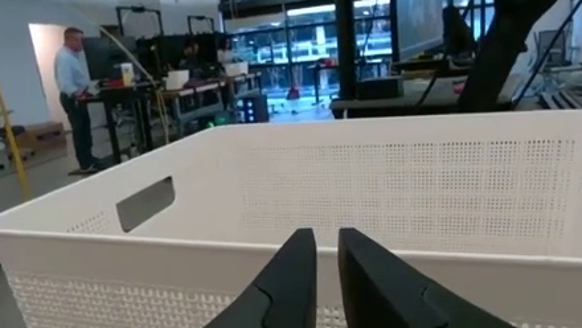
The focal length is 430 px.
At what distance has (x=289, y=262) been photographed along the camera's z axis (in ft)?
0.27

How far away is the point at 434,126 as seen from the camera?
408 mm

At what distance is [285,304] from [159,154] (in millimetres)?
330

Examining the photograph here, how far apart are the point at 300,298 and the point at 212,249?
10.6cm

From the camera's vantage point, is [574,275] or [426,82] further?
[426,82]

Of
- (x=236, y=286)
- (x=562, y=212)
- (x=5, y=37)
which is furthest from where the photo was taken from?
(x=5, y=37)

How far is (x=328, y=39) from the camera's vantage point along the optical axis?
5160mm

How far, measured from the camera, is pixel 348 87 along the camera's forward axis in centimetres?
119.4

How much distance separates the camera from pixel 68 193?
0.901 feet

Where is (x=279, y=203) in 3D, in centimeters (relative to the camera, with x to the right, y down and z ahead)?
(-1.2, 4.2, 46.2)

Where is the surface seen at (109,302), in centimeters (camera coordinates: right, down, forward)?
(-8.5, 6.5, 19.8)

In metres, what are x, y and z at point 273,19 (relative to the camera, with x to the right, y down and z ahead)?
(-0.226, -1.810, 5.363)

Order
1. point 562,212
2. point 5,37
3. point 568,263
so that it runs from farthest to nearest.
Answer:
point 5,37
point 562,212
point 568,263

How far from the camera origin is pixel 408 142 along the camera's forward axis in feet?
1.37

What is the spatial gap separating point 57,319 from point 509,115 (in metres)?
0.38

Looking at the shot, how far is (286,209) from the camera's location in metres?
0.46

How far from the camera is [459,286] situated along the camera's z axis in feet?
0.48

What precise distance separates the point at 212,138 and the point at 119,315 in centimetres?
27.1

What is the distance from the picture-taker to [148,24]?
16.427 feet

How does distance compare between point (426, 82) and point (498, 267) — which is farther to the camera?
point (426, 82)

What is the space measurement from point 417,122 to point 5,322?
2.25 metres

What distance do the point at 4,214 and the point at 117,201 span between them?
90mm
